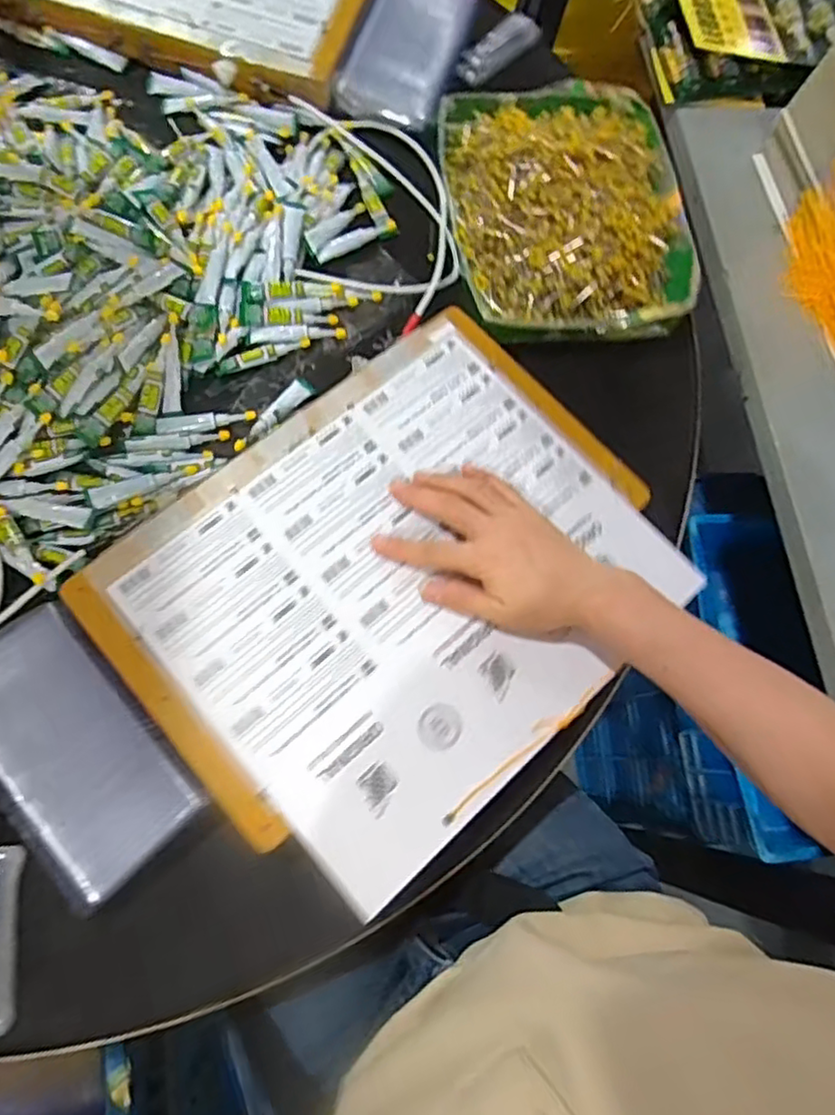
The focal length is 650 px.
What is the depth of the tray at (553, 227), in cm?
63.7
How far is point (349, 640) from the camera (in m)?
0.477
